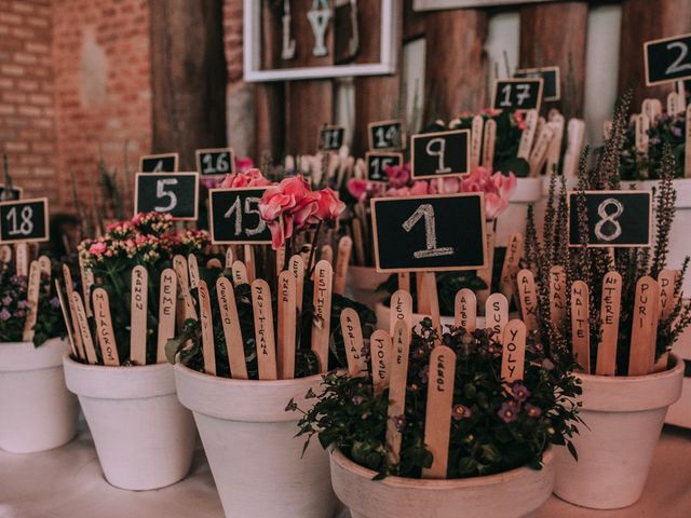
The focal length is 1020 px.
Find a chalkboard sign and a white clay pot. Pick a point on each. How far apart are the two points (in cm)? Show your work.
Chalkboard sign: at (429, 232), depth ≈ 79.0 cm
White clay pot: at (617, 437), depth ≈ 82.7 cm
Difference in the image plane ≈ 22.7 cm
Depth difference = 82.7 − 79.0 = 3.7 cm
Distance = √(difference in the image plane² + depth difference²) = √(22.7² + 3.7²) = 23.0 cm
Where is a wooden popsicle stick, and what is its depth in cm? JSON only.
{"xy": [397, 391], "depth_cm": 70.3}
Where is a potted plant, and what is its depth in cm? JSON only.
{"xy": [133, 349], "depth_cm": 91.7}
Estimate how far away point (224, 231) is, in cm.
90.3
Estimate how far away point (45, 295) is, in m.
1.030
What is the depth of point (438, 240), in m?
0.791
